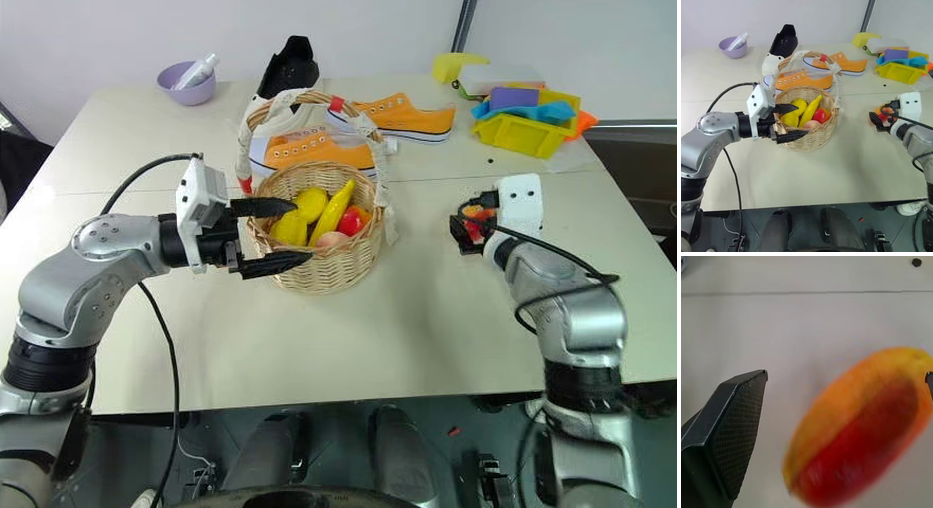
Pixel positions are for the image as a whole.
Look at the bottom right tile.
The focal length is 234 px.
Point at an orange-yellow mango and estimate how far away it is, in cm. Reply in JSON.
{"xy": [864, 422], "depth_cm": 10.0}
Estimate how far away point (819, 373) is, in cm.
15.7
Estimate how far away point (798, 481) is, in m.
0.094
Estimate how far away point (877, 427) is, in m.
0.100
